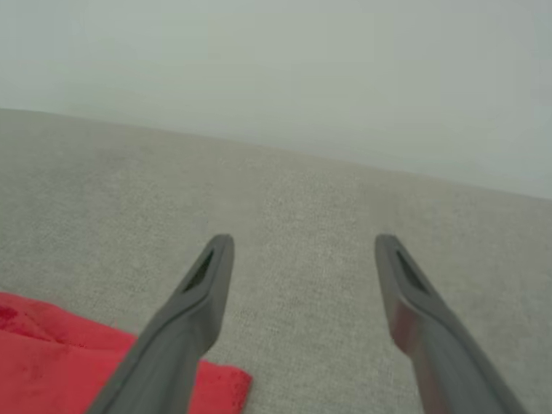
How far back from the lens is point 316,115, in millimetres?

roughly 618mm

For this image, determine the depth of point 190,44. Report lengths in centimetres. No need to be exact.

roughly 63cm

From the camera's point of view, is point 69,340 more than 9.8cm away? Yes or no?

yes

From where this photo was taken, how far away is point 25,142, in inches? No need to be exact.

roughly 19in

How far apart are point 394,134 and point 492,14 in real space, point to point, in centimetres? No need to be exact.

roughly 21cm

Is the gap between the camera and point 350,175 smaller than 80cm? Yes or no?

yes

